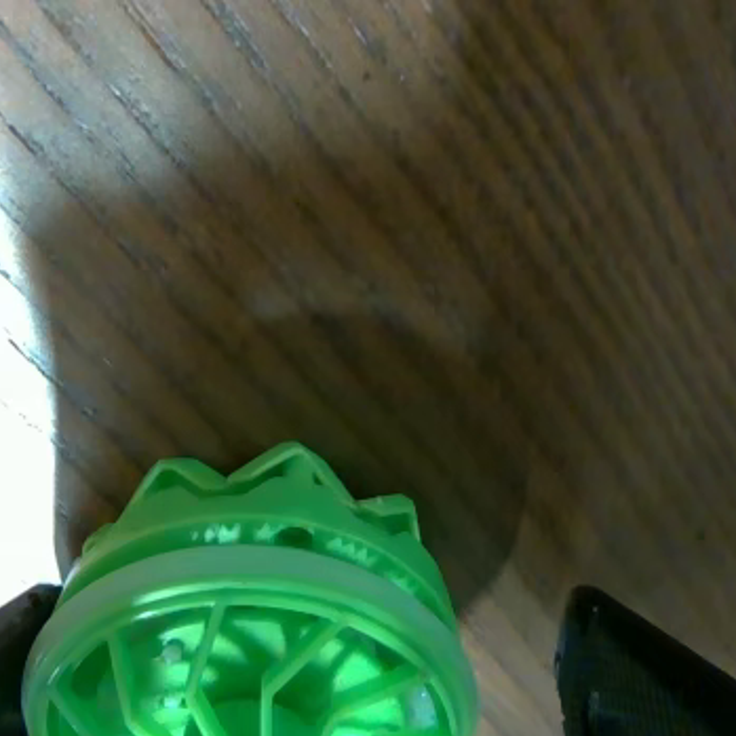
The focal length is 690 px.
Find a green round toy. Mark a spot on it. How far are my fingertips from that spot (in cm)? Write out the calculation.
Where the fingertips would meet: at (297, 623), depth: about 9.5 cm
Green round toy: at (249, 640), depth: about 7.2 cm
Ahead = object depth - fingertip depth = 7.2 - 9.5 = -2.3 cm
Right of the fingertips: about -0.5 cm
Down from the fingertips: about -0.6 cm
Distance = sqrt(ahead^2 + right^2 + down^2) = sqrt((-2.3)^2 + (-0.5)^2 + (-0.6)^2) = 2.4 cm
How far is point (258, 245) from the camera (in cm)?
7.6
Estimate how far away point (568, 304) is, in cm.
7.8
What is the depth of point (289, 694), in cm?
7.5
